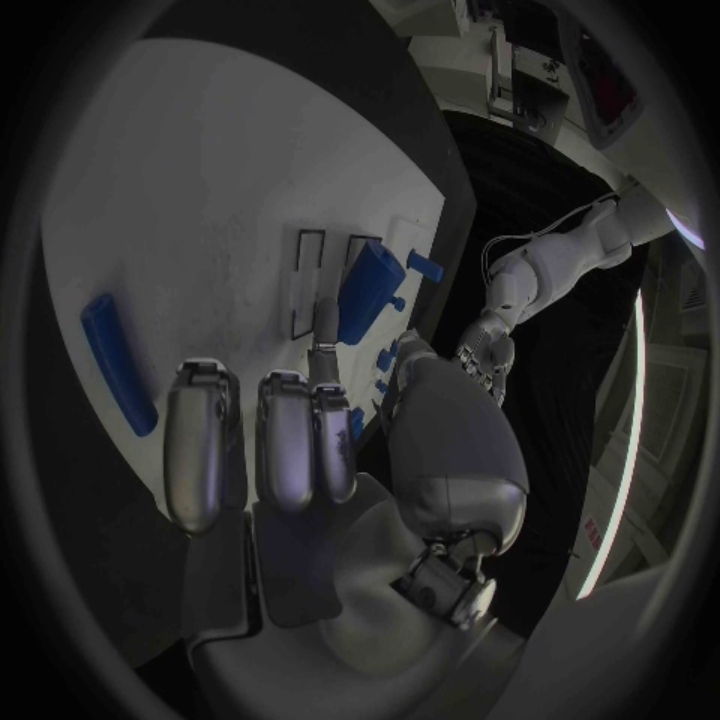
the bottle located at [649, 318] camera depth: Not found.
the spot at pixel [386, 353] vs the scale located at [465, 343] closest: Scale not visible.
estimated depth of the spot at pixel [173, 332]: 6.9 cm.
the spot at pixel [497, 182] camera range: 84.3 cm.
viewer distance to the block located at [368, 290]: 13.4 cm.
